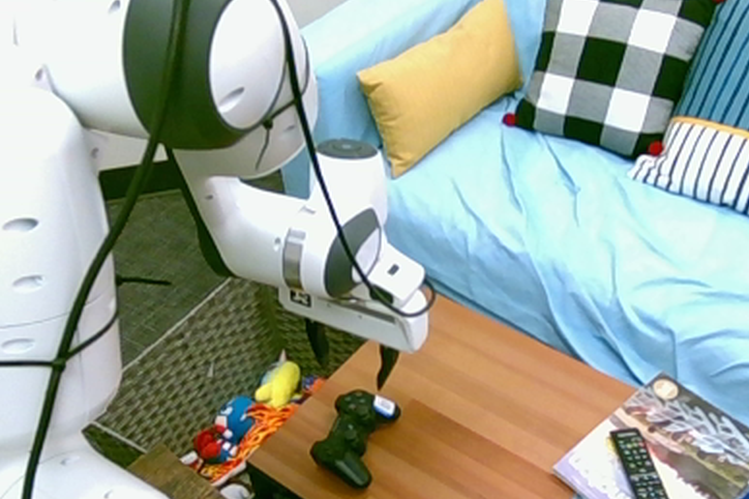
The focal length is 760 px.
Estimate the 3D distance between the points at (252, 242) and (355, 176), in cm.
12.5
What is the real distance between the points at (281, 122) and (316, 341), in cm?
49.0
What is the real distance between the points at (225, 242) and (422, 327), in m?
0.27
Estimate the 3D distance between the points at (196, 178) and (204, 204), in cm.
5.0
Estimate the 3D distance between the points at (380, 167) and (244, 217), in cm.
15.4
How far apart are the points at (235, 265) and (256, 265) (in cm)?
2.7
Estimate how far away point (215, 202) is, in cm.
72.2
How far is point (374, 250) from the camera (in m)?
0.81
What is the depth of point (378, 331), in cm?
93.9
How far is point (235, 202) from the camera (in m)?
0.76
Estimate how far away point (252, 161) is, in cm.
58.0
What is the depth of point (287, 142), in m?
0.57
